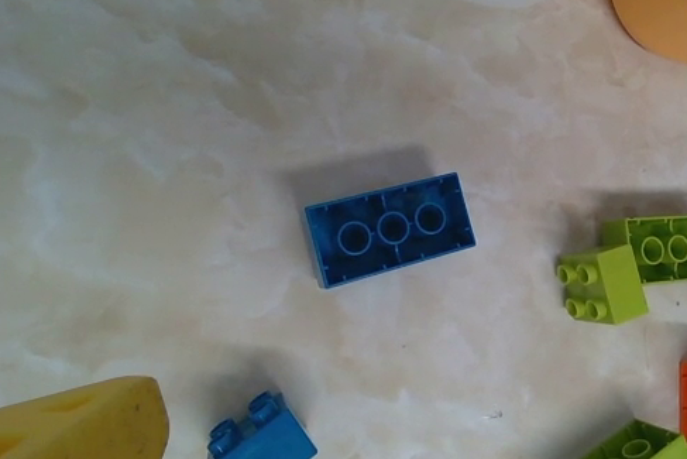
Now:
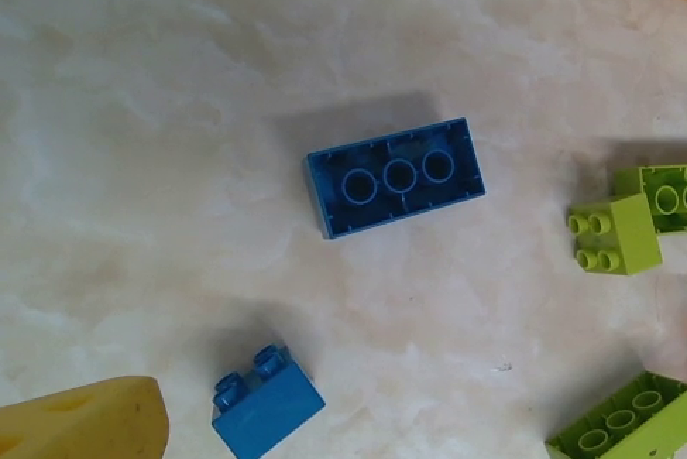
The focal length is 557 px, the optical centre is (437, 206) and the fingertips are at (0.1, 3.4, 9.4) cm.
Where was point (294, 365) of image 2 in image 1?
[287, 412]
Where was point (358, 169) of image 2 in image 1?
[353, 221]
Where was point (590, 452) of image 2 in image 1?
out of view
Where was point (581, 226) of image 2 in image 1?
[570, 276]
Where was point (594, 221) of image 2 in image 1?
[581, 271]
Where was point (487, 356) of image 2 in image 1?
[478, 404]
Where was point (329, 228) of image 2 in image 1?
[325, 278]
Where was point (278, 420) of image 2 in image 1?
out of view
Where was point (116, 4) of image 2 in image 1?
[130, 66]
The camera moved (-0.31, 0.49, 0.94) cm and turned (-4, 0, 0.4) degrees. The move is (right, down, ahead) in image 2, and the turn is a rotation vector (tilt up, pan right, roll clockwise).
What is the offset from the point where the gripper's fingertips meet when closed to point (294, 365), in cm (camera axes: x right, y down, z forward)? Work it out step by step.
In image 1: (287, 412)
Lens distortion: small
Corrected for the turn = (287, 412) rotated by (4, 0, -0.4) degrees = (292, 370)
Shift in y = 370 - 365 = 5 px, too small to triangulate
Depth ≈ 18.2 cm
Right of the camera = (x - centre x) × depth / focal length = (294 - 437) × 18.2 / 557 = -4.7 cm
Down from the camera = (y - centre y) × depth / focal length = (365 - 206) × 18.2 / 557 = 5.2 cm
From the fingertips = (right, down, depth) - fingertips = (-4.7, 5.2, 18.2) - (0.1, 3.4, 9.4) = (-4.8, 1.8, 8.8) cm
Between the fingers? no
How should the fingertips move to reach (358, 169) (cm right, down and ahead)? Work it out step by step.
In image 1: (353, 221)
Lens distortion: small
Corrected for the turn = (353, 221) rotated by (4, 0, -0.4) degrees = (353, 183)
Shift in y = 183 - 169 = 14 px
Pixels from centre = 183 - 206 = -23 px
Depth = (focal length × move down - pixels from centre × move ahead) / shift = (557 × 0.49 - (-23) × 0.94) / 14 = (272.93 - (-21.62)) / 14 = 294.55 / 14 = 21.0 cm
Right of the camera = (x - centre x) × depth / focal length = (358 - 437) × 21.0 / 557 = -3.0 cm
Down from the camera = (y - centre y) × depth / focal length = (169 - 206) × 21.0 / 557 = -1.4 cm
From the fingertips = (right, down, depth) - fingertips = (-3.0, -1.4, 21.0) - (0.1, 3.4, 9.4) = (-3.1, -4.8, 11.6) cm
Between the fingers? no
